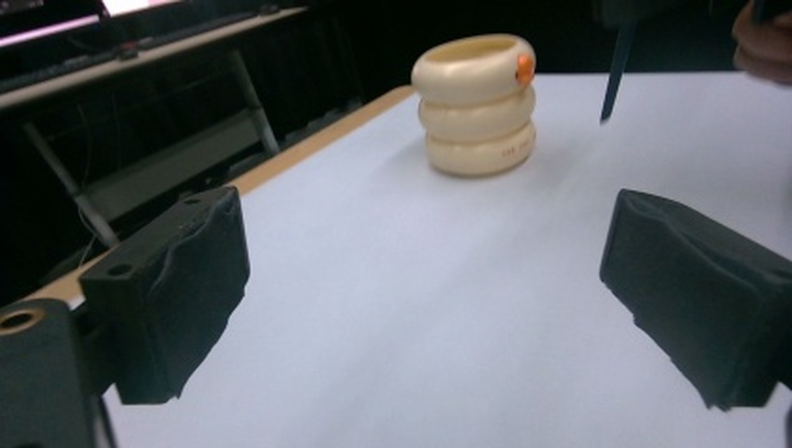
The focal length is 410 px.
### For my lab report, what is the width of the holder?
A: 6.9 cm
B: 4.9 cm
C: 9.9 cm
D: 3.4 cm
C

